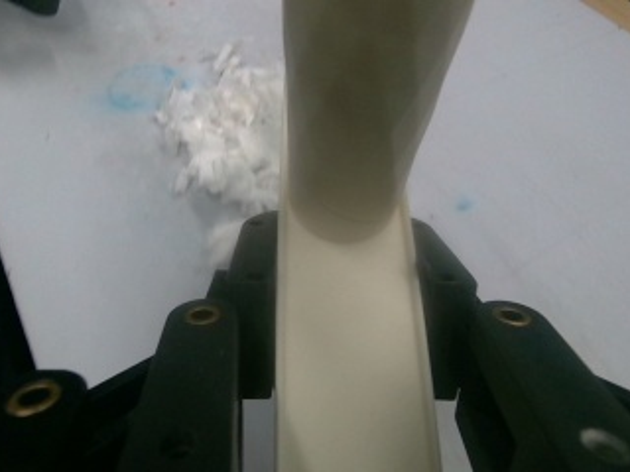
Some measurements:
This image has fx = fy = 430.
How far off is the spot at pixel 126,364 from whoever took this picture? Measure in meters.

0.179 metres

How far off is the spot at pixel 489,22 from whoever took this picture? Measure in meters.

0.360 metres

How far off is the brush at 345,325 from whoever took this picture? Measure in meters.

0.080 metres

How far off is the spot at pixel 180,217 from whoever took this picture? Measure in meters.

0.222 metres

